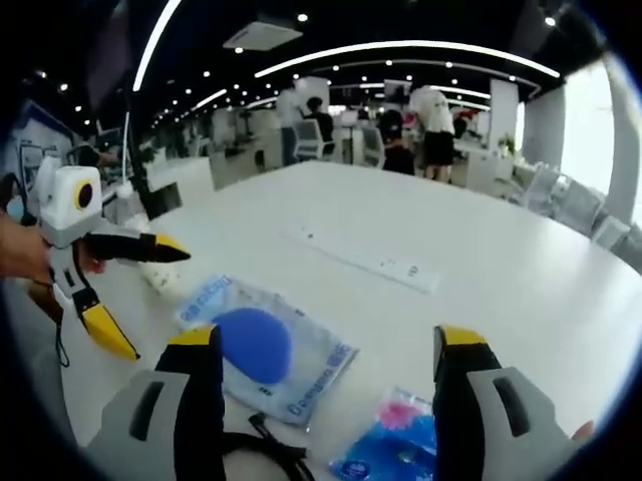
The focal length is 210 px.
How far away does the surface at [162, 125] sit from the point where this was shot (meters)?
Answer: Roughly 3.296m from the viewpoint.
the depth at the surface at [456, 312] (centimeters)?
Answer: Maybe 22.7cm.
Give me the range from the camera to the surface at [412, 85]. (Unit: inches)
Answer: I'd estimate 87.9in.
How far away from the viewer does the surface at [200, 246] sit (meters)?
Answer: Approximately 0.387m.
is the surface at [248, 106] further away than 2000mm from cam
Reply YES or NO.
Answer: YES
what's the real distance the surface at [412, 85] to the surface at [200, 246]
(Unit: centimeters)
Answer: About 317.3cm, straight-line.
